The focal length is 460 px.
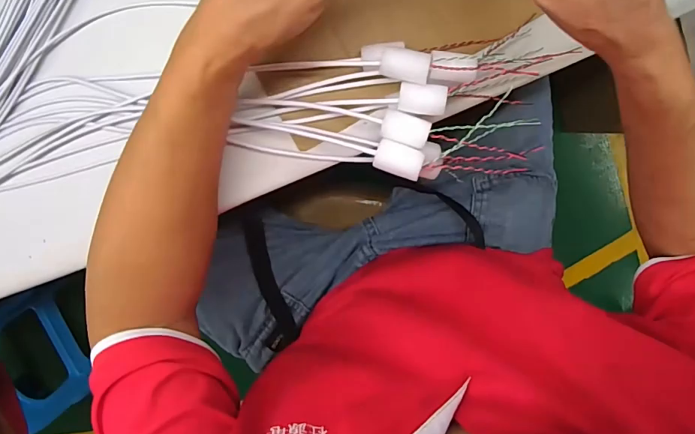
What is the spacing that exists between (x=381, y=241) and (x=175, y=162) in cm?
29.5

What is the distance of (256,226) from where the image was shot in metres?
0.524

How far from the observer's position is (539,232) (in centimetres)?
51.5

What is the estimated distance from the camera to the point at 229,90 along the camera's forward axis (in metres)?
0.251

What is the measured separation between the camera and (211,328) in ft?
1.728

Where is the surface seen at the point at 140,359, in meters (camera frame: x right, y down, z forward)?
(-0.138, 0.101, 0.280)

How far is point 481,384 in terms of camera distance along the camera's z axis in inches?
10.32

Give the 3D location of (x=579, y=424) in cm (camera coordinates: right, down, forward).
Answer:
(11.5, 11.2, 19.7)

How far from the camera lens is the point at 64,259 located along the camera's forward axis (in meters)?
0.362

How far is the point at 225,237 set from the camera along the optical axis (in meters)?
0.514

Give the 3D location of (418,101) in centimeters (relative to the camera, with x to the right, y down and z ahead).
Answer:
(4.9, -7.8, 30.6)

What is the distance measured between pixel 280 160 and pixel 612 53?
24.5 centimetres

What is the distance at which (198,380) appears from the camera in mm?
293

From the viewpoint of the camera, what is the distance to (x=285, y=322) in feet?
1.635
